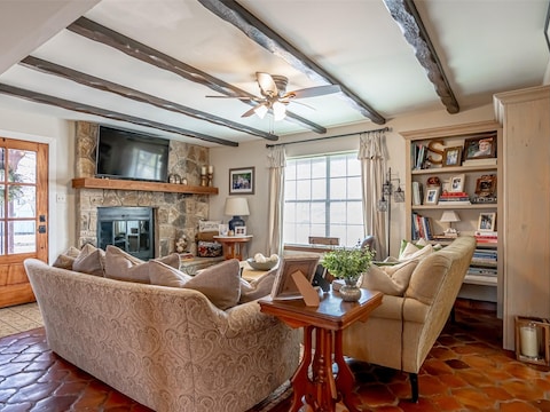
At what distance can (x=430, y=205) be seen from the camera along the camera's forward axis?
4170mm

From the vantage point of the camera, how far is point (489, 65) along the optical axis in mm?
3133

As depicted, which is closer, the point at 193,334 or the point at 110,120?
the point at 193,334

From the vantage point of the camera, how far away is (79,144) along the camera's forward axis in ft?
14.8

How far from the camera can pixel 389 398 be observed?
2.21 metres

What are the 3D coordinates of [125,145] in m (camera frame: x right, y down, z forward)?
(-2.24, -0.90, 4.95)

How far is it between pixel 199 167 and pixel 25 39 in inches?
180

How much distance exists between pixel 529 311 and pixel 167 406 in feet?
9.72

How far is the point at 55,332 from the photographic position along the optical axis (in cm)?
254

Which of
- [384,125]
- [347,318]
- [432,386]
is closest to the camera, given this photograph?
[347,318]

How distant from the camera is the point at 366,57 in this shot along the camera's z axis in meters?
2.90

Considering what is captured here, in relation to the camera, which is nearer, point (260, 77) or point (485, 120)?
point (260, 77)

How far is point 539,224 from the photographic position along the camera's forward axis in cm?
300

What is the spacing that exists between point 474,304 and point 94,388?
4.10 m

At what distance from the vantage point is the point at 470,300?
4.26m

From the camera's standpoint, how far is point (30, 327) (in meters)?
3.29

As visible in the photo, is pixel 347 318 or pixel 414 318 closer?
pixel 347 318

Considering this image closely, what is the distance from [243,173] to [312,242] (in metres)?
1.80

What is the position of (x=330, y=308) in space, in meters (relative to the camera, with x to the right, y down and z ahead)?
(0.27, 0.50, 1.70)

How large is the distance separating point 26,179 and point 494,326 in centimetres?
568

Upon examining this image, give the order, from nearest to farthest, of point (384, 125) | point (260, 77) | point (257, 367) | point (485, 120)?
point (257, 367), point (260, 77), point (485, 120), point (384, 125)

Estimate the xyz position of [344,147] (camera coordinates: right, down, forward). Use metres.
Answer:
(1.00, -0.86, 5.08)

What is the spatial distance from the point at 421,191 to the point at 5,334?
4.75 m
